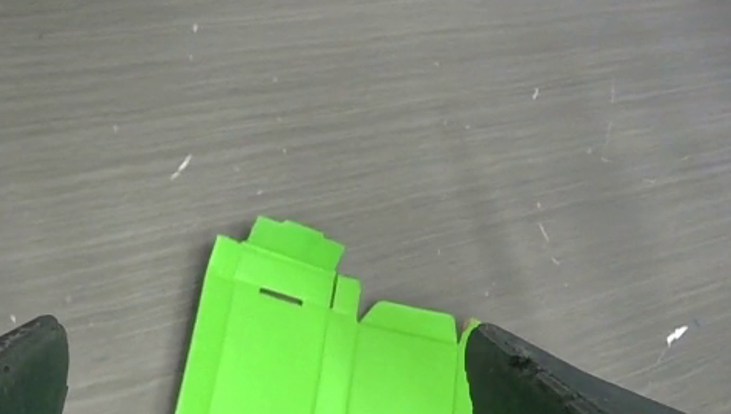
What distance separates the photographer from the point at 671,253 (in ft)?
2.12

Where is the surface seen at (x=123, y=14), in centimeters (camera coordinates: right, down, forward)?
(-19.0, -15.1, 51.4)

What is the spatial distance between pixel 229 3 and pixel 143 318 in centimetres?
27.4

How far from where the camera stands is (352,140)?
0.56m

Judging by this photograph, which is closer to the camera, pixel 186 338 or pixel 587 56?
pixel 186 338

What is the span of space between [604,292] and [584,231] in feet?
0.18

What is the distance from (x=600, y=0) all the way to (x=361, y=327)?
0.45 metres

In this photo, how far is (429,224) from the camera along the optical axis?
556 mm

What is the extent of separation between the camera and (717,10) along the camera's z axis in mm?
804

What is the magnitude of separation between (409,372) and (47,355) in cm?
39.3

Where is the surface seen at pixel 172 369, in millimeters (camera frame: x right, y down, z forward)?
(-130, 110, 433)

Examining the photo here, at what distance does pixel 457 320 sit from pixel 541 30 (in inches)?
12.35

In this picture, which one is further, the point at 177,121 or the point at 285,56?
the point at 285,56

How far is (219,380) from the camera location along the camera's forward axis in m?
0.43

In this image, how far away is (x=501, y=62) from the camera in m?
0.65

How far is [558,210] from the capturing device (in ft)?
2.01

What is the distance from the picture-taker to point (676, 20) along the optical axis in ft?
2.52

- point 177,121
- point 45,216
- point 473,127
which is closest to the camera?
point 45,216

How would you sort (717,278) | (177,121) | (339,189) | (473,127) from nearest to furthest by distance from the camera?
(177,121) < (339,189) < (473,127) < (717,278)

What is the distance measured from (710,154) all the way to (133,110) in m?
0.56

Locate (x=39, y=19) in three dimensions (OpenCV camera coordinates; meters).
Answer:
(-0.246, -0.142, 0.485)

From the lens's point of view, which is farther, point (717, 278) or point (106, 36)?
point (717, 278)

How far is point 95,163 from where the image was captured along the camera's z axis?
0.46m
